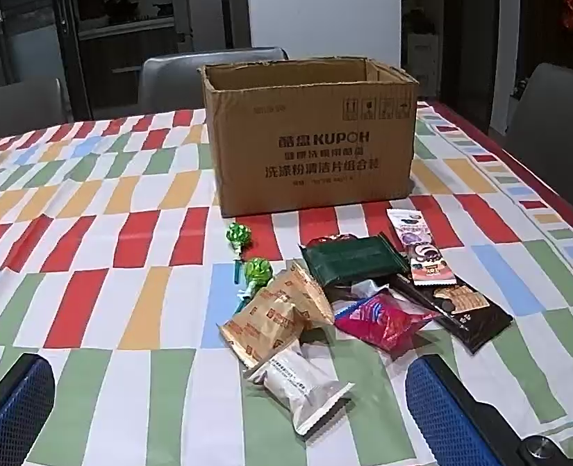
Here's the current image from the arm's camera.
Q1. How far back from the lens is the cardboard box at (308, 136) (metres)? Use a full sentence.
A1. The z-distance from the camera to the cardboard box at (308, 136) is 0.45 m.

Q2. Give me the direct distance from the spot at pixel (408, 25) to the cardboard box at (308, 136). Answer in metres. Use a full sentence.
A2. In the real scene, the spot at pixel (408, 25) and the cardboard box at (308, 136) are separated by 3.69 m, point to point.

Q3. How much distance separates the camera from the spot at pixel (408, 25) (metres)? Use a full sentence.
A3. The picture puts the spot at pixel (408, 25) at a depth of 3.48 m.

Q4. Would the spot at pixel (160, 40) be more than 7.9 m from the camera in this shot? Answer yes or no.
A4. No

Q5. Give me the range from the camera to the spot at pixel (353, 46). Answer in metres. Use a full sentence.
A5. The spot at pixel (353, 46) sits 1.55 m from the camera.

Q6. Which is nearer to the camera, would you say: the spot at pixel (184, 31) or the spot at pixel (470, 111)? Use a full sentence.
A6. Of the spot at pixel (184, 31) and the spot at pixel (470, 111), the one in front from the camera's view is the spot at pixel (184, 31).

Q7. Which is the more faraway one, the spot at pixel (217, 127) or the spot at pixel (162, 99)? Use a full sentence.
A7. Of the spot at pixel (217, 127) and the spot at pixel (162, 99), the one with the larger depth is the spot at pixel (162, 99).

